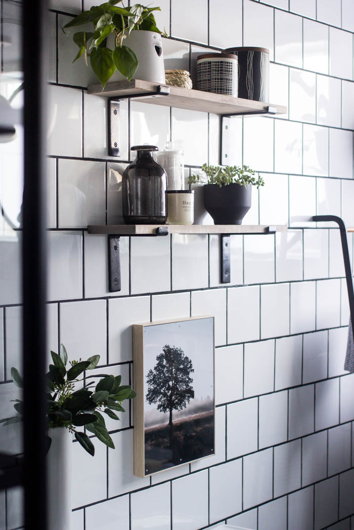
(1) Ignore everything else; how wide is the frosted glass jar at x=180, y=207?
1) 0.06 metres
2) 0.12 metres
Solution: 1)
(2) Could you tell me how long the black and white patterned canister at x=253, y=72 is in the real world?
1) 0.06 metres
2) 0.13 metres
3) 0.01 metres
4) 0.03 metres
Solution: 2)
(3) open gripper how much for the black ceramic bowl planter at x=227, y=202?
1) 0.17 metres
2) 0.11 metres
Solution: 2)
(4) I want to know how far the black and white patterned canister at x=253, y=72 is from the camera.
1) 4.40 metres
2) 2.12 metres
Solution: 2)
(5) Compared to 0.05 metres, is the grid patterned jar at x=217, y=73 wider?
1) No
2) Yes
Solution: 2)
